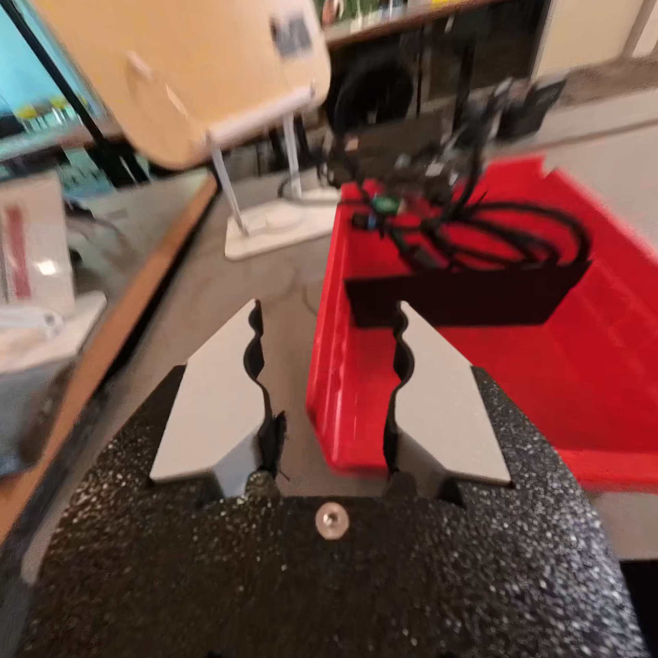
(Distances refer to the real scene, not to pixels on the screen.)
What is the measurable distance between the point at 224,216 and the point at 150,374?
1.306 ft

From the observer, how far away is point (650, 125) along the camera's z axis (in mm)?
493

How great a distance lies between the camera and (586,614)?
0.042m

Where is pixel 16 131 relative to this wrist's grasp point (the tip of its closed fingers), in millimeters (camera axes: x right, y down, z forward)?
(-3698, -2328, 3116)

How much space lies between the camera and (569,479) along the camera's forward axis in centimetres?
6.0

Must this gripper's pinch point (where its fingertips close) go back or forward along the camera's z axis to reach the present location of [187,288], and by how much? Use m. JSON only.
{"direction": "forward", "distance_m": 0.288}

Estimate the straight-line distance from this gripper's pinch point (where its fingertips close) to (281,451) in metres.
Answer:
0.157

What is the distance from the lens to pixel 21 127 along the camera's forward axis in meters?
3.267

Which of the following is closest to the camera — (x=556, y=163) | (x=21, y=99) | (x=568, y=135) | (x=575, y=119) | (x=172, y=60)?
(x=172, y=60)

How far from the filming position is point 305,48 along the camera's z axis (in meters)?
0.416

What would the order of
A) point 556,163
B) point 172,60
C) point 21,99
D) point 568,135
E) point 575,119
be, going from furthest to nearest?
1. point 21,99
2. point 575,119
3. point 568,135
4. point 556,163
5. point 172,60

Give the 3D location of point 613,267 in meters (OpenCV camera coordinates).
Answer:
(0.205, -0.045, 0.199)

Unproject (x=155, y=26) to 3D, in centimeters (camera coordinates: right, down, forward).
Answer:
(-19.0, -33.1, 30.2)

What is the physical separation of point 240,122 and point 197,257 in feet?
0.762

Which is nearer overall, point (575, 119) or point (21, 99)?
point (575, 119)

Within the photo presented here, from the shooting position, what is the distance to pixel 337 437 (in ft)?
0.607

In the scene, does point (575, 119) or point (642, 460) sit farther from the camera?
point (575, 119)

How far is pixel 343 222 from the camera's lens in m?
0.295

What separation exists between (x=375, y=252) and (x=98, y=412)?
0.368 m

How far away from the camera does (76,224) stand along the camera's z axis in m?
0.469

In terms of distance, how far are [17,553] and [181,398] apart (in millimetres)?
309

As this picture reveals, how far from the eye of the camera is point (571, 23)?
2.802m

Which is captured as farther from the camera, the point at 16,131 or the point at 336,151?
the point at 16,131

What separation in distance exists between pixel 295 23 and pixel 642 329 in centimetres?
55.4

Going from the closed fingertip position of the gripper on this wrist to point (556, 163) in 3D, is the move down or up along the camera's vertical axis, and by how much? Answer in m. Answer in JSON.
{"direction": "up", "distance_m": 0.266}

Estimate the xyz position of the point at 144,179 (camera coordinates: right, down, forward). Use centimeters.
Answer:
(-134.6, -108.7, 201.0)

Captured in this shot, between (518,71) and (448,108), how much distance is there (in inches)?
38.08
